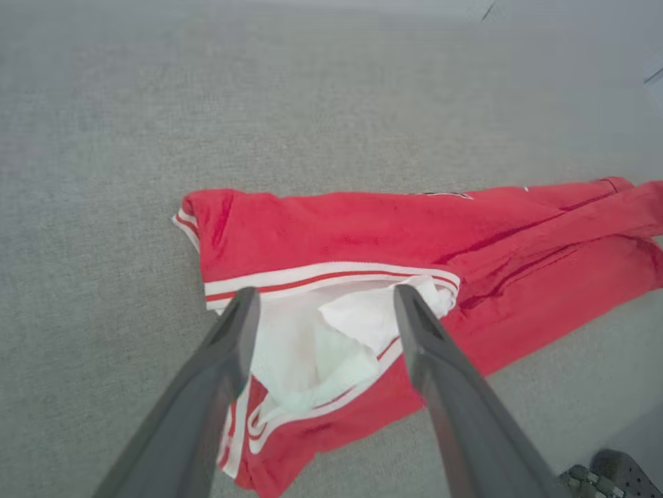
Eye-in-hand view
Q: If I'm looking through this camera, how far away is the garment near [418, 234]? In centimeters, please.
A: I'd say 25.4 cm.
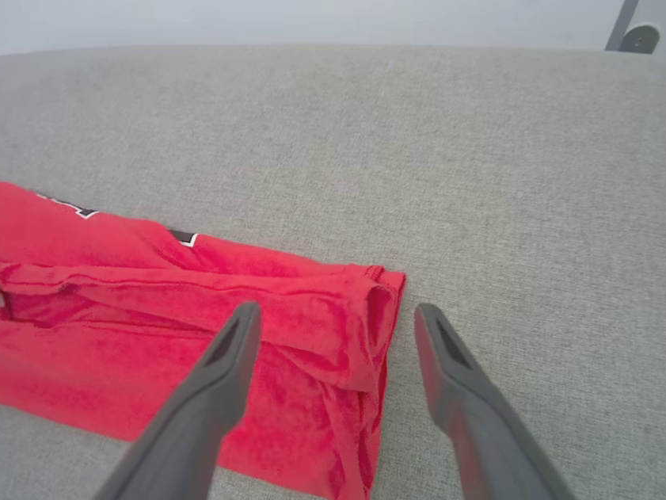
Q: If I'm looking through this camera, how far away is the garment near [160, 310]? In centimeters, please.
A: I'd say 22.9 cm.
